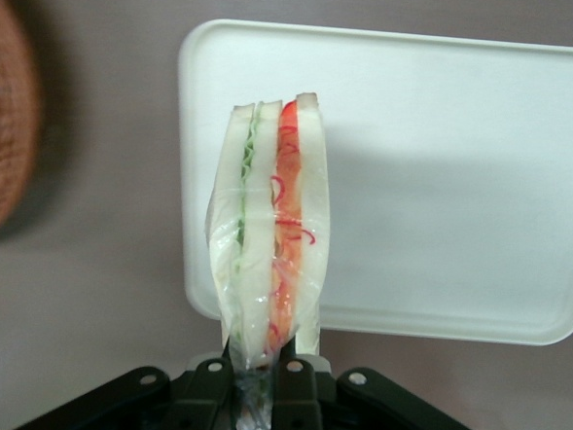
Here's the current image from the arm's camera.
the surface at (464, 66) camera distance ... 29.0cm
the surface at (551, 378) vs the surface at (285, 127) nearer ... the surface at (285, 127)
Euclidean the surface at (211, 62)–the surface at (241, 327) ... 23.8cm
